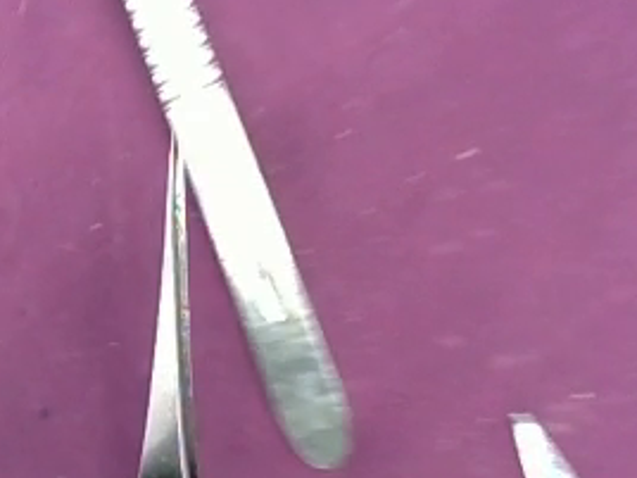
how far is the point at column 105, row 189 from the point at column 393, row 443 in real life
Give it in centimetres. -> 7.0 centimetres
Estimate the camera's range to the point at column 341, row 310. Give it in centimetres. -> 16.8 centimetres
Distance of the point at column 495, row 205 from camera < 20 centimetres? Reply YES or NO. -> YES
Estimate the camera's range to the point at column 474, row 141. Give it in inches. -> 6.7 inches
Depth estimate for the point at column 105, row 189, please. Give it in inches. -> 6.3 inches
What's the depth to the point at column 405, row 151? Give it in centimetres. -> 16.8 centimetres
